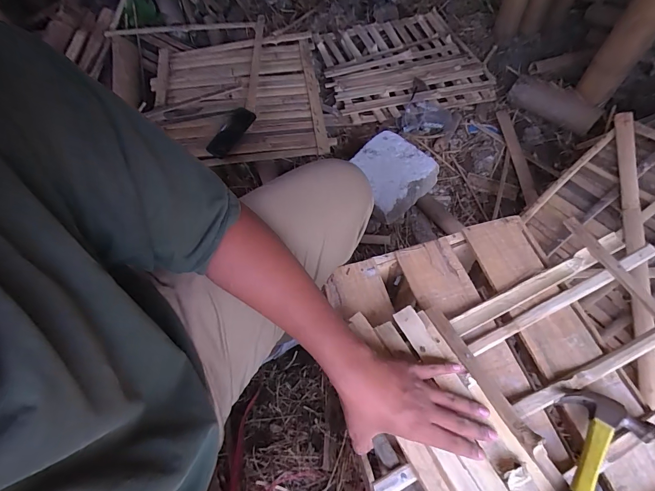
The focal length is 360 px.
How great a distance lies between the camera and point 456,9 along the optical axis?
1420 mm

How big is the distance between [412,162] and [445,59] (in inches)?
22.29

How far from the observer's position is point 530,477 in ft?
1.28

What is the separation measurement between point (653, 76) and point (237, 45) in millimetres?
1341

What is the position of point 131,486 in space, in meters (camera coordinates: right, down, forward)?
(-0.142, 0.175, 0.259)

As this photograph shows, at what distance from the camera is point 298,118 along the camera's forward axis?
103.0 cm

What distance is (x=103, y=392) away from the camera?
25.1 cm

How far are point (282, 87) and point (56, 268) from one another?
3.146ft

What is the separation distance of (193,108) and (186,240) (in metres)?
0.82

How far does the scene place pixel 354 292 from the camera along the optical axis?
0.54 m

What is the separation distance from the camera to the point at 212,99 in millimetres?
1047

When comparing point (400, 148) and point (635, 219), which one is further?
point (400, 148)

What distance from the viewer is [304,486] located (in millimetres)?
703

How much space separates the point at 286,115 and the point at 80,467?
3.117 feet

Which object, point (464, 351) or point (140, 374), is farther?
point (464, 351)

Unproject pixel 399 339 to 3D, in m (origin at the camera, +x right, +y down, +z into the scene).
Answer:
(0.096, 0.125, 0.476)

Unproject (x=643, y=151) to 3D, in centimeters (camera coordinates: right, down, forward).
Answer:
(67.7, -20.1, 76.8)

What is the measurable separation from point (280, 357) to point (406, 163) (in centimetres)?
55.9

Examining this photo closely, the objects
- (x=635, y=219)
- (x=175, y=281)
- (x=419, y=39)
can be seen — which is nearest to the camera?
(x=175, y=281)

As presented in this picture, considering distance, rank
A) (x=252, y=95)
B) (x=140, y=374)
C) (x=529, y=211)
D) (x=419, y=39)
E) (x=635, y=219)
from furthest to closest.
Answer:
(x=419, y=39), (x=252, y=95), (x=529, y=211), (x=635, y=219), (x=140, y=374)

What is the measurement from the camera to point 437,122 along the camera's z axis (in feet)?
3.57

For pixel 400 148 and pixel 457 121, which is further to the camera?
pixel 457 121

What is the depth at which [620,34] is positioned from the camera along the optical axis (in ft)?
2.97
